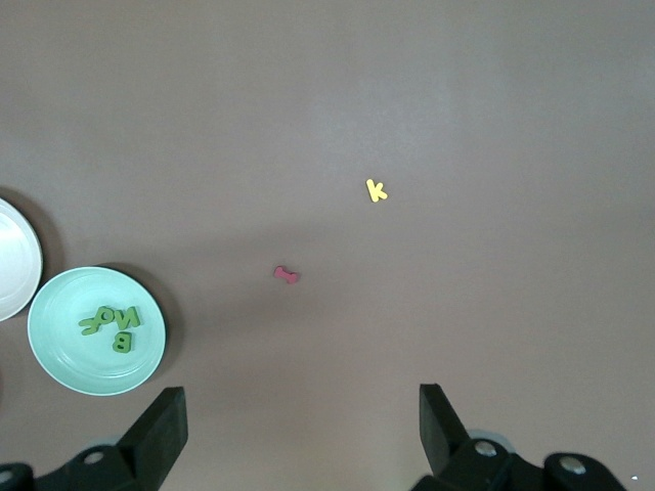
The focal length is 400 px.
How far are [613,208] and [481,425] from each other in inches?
15.56

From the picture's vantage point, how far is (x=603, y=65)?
21.66 inches

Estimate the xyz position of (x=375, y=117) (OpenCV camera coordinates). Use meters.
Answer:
(0.064, -0.183, 0.556)

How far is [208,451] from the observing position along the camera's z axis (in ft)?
2.103

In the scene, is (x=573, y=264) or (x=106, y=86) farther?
(x=573, y=264)

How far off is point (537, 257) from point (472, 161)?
0.588 feet

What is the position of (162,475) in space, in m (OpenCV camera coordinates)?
(-0.054, 0.074, 0.127)

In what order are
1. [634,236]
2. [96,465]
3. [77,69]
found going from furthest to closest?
[634,236] → [77,69] → [96,465]

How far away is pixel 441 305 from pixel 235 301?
313mm

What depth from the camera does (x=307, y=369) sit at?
2.033 ft

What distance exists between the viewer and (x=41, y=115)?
546 millimetres

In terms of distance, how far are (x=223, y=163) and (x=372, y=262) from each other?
0.258 metres

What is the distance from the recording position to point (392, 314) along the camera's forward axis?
60.7 centimetres

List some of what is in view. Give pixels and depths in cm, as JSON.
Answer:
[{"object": "green plate", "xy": [72, 358], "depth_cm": 59.6}]

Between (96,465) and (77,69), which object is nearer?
(96,465)

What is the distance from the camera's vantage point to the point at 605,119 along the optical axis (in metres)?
0.563

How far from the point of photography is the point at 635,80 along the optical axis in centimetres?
55.5

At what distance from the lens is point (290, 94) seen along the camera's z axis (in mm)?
548
